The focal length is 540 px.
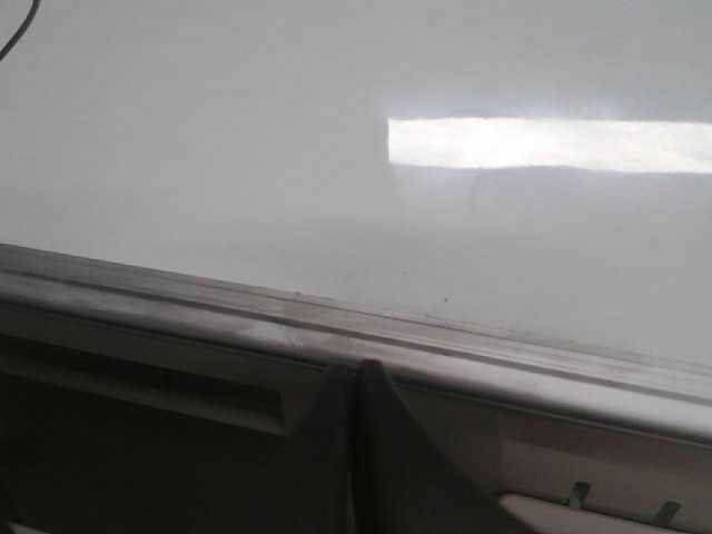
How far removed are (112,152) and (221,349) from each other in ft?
0.310

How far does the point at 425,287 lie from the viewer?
17.8cm

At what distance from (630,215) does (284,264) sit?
11.5 centimetres

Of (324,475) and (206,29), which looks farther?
(206,29)

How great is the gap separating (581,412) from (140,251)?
6.12 inches

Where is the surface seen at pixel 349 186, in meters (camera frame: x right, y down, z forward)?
(-0.004, -0.025, 0.194)

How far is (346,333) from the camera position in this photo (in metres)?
0.170

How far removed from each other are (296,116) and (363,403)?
137mm

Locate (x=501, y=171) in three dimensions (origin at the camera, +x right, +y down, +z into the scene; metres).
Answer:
(0.048, -0.028, 0.186)

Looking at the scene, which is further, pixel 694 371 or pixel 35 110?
pixel 35 110

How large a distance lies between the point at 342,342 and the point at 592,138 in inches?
4.23

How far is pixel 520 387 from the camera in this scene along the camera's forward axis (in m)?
0.153

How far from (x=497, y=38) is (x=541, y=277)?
9.0 centimetres

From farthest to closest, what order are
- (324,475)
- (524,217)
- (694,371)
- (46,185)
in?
(46,185)
(524,217)
(694,371)
(324,475)

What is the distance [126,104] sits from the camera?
0.217 m

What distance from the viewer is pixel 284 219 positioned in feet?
0.639

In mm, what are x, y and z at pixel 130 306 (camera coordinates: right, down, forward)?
(-77, 17, 183)

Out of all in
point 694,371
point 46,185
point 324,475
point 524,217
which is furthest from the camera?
point 46,185

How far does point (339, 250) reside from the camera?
0.617ft

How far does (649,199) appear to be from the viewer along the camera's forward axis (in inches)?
6.92

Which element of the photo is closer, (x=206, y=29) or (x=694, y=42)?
(x=694, y=42)

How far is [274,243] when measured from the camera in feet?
0.634

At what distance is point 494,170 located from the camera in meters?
0.187
